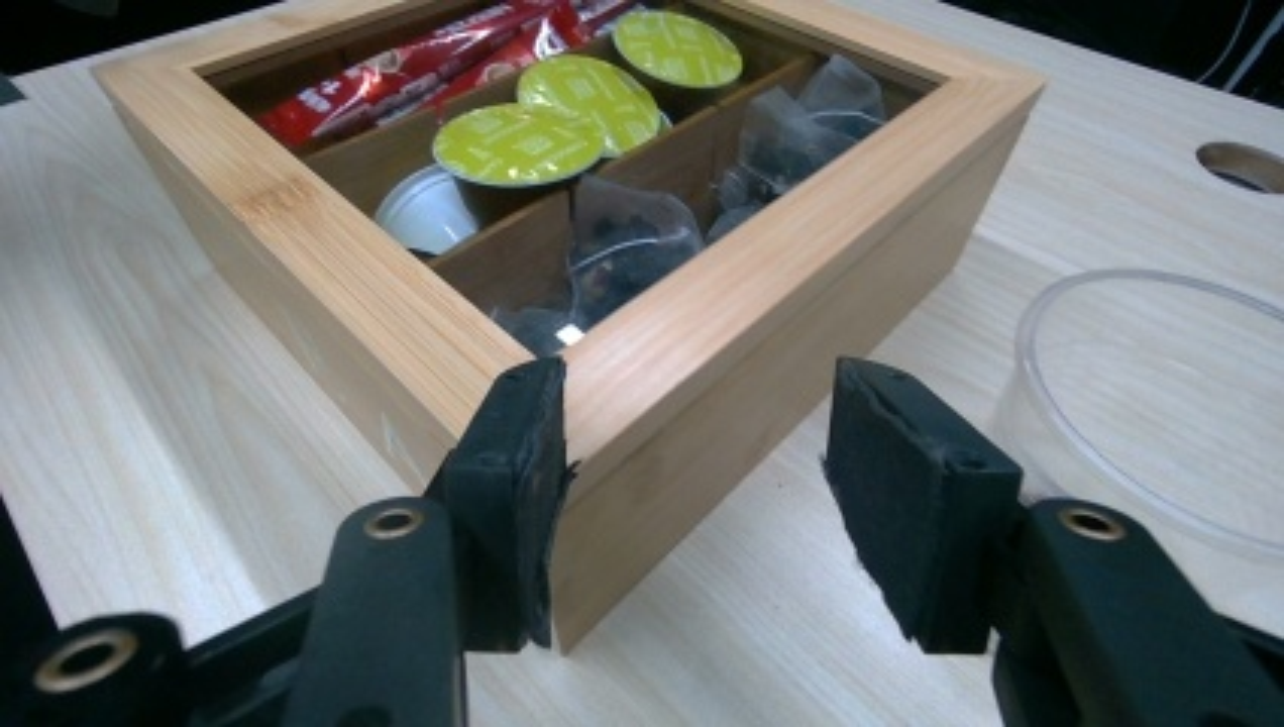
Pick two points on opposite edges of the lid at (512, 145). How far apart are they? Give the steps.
Real span ≈ 5.2 cm
Edge pixels: (434, 145), (604, 145)
Apparent span = 604 − 434 = 170 px
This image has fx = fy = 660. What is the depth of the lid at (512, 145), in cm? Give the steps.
Depth = focal length × real span ÷ apparent span = 660 × 5.2 ÷ 170 = 20.2 cm
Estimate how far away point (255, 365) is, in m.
0.248
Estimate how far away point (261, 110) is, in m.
0.237
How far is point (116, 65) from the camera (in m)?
0.218
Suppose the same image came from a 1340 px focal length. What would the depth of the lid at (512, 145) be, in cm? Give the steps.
Depth = focal length × real span ÷ apparent span = 1340 × 5.2 ÷ 170 = 41.0 cm
